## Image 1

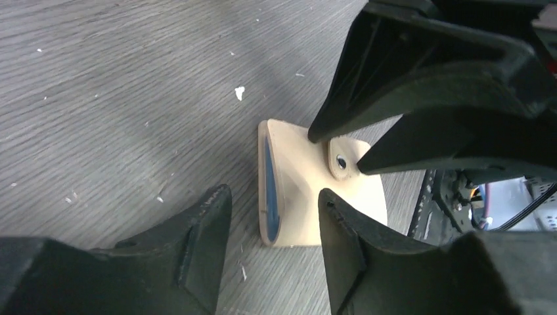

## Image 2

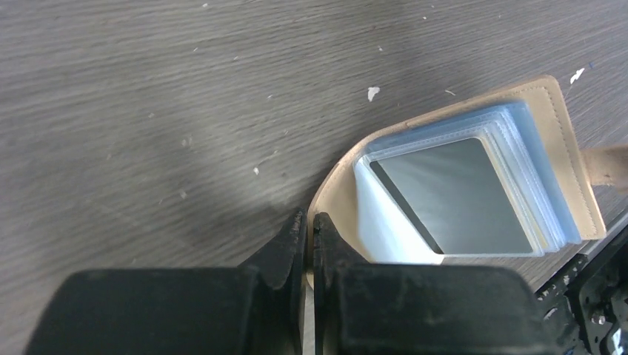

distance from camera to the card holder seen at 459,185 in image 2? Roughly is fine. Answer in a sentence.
The card holder seen at 459,185 in image 2 has a depth from the camera of 148 mm.
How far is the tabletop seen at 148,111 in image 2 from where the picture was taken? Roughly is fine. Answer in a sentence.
From the look of it, the tabletop seen at 148,111 in image 2 is 132 mm from the camera.
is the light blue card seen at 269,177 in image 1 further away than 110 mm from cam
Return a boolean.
True
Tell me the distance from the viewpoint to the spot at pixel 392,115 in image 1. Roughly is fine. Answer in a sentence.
From the lens, the spot at pixel 392,115 in image 1 is about 130 mm away.
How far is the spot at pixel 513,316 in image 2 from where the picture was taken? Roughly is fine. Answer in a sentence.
The spot at pixel 513,316 in image 2 sits 31 mm from the camera.
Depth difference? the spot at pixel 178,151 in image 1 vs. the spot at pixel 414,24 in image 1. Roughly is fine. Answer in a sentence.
The camera's distance to the spot at pixel 178,151 in image 1 is greater than its distance to the spot at pixel 414,24 in image 1 by 33 mm.
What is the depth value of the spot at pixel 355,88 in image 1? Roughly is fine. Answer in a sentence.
From the look of it, the spot at pixel 355,88 in image 1 is 148 mm from the camera.
